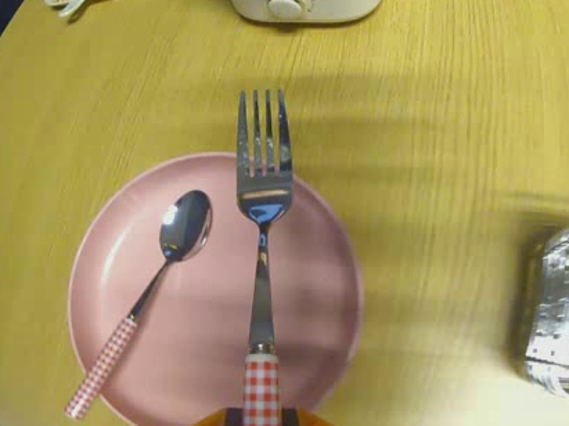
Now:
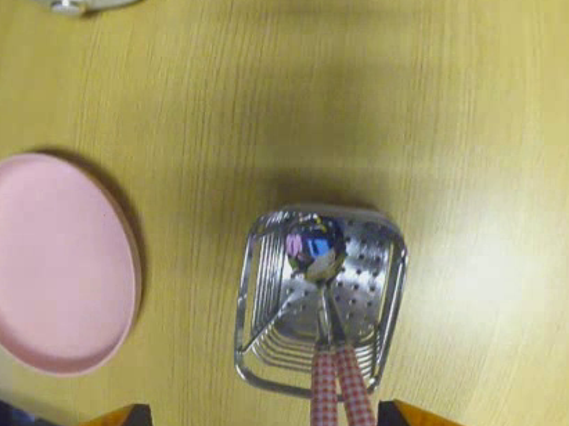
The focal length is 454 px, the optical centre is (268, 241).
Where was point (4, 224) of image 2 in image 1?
[140, 246]
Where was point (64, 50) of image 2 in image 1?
[251, 64]
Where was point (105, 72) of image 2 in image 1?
[310, 88]
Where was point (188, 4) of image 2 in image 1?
[407, 35]
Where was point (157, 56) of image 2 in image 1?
[375, 77]
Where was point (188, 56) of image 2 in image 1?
[413, 81]
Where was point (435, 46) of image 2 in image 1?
out of view
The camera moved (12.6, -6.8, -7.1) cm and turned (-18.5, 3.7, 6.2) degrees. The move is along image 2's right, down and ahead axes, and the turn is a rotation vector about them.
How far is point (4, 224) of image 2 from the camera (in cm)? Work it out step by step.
In image 1: (140, 246)
Lens distortion: too large to triangulate
Estimated depth ≈ 37.1 cm
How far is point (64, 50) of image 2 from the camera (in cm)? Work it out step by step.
In image 1: (251, 64)
Lens distortion: too large to triangulate
Estimated depth ≈ 34.1 cm
